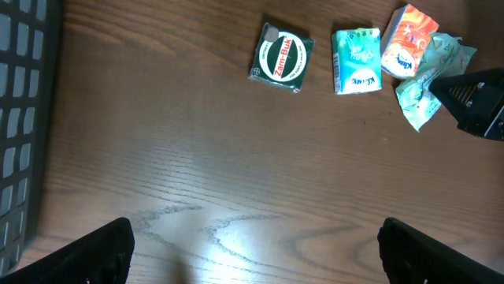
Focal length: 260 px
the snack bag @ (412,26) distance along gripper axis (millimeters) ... 263
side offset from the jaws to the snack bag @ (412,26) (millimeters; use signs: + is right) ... 190
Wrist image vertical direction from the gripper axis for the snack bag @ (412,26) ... up
